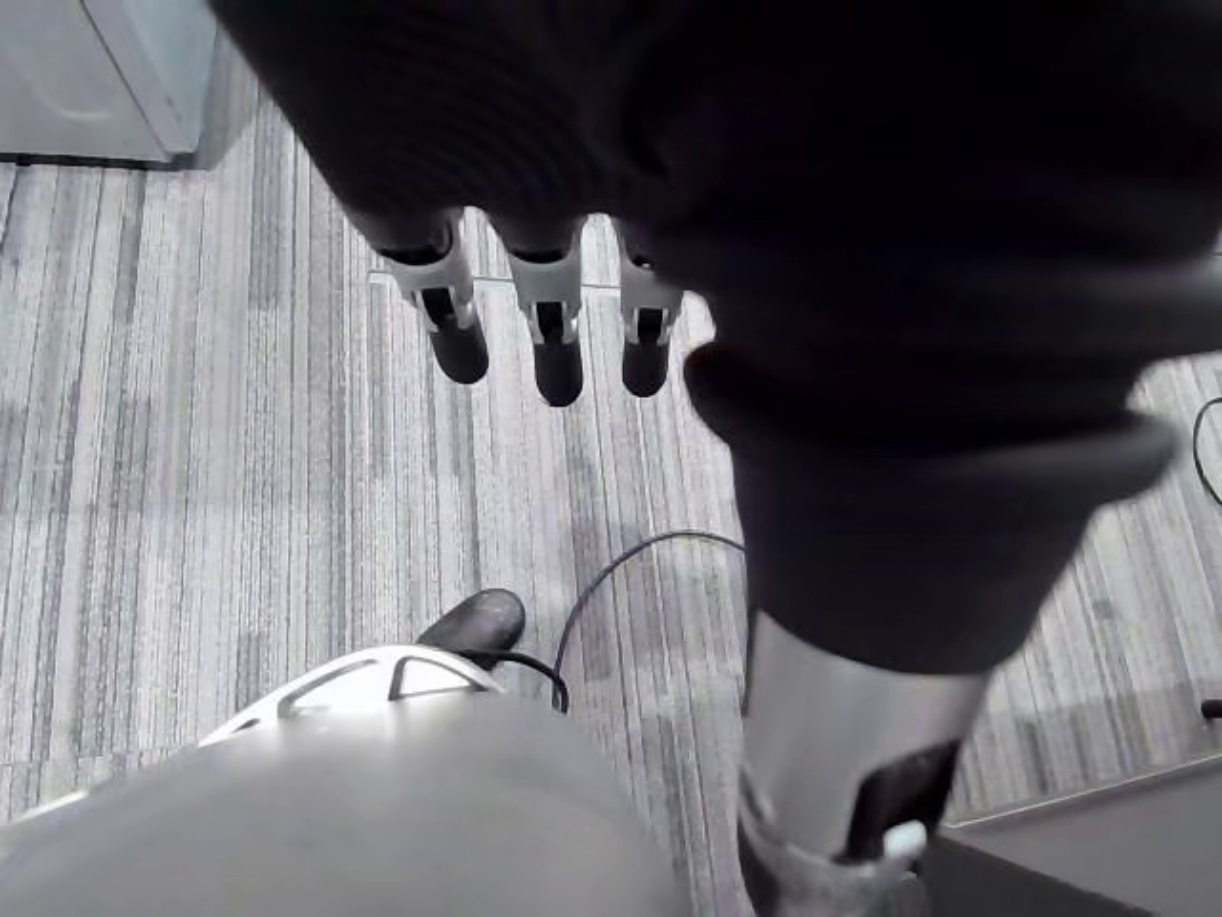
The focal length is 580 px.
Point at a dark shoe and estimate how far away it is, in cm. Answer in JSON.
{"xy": [489, 619], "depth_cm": 58.8}
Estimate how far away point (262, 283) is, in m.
0.623
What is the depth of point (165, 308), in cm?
59.4
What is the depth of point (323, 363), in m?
0.620
